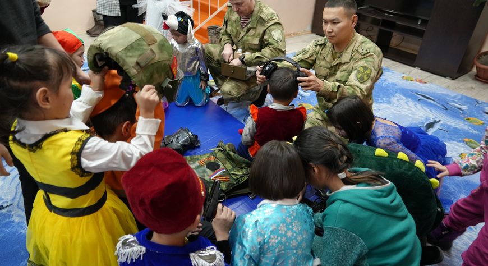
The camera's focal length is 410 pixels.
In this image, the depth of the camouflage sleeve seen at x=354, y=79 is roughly 1.903 metres.
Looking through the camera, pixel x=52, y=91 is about 1.040 metres away.
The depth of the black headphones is 1.858 metres.
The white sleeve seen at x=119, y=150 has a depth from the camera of 1.089 metres.
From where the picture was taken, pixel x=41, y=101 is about 1.020 metres away.
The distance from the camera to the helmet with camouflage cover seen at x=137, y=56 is 1.186 metres.
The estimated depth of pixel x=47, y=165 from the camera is 1.069 metres.
